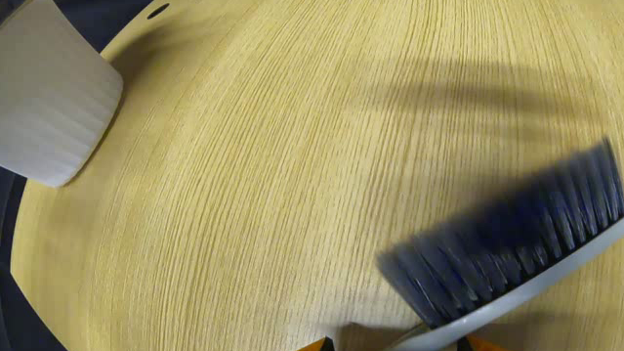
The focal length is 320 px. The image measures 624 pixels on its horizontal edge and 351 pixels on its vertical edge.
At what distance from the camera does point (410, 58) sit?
0.646ft

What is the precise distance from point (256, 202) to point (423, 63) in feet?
0.492

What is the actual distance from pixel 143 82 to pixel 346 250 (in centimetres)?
31.9

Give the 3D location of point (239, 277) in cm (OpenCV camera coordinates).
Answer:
(-4.4, 6.4, 16.8)

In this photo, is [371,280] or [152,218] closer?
[371,280]

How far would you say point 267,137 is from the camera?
202 millimetres

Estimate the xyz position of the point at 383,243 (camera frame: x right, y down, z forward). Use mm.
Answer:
(35, 39, 151)

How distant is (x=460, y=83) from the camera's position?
176mm

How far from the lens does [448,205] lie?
14.8 centimetres

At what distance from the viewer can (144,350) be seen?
17.0cm

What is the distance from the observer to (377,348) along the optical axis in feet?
0.427

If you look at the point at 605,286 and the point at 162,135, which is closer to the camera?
the point at 605,286

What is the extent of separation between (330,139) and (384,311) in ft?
0.372

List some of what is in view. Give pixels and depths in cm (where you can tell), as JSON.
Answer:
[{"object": "wooden desktop", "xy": [305, 141], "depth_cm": 19.0}, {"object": "bin", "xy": [31, 102]}, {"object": "small broom", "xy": [510, 239]}]

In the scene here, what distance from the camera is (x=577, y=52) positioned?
0.155 metres

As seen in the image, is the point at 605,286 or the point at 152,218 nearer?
the point at 605,286

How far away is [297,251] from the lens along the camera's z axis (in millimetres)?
163

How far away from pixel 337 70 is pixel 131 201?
199 millimetres
